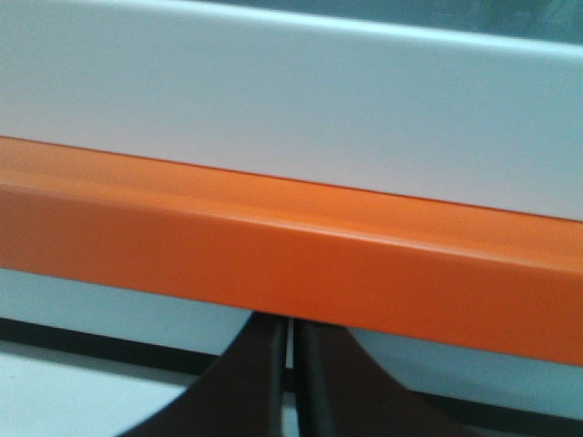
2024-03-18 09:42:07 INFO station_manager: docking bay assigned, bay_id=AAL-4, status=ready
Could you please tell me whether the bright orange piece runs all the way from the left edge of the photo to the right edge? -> Yes, it does.
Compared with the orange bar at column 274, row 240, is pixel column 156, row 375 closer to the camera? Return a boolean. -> False
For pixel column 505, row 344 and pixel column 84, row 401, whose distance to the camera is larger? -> Pixel column 84, row 401
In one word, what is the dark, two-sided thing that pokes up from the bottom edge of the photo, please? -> Gripper
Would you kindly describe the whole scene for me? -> A smooth, bright orange bar crosses the view at a slight slant, with pale, whitish surfaces above and below it. The dark fingers of a gripper reach up from the bottom to just beneath the bar, and a dark strip runs across behind them.
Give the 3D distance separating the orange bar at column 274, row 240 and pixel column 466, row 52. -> 5.2 cm
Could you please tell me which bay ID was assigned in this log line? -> The assigned bay ID is AAL-4.
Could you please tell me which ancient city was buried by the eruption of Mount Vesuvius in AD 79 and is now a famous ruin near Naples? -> The city was Pompeii.
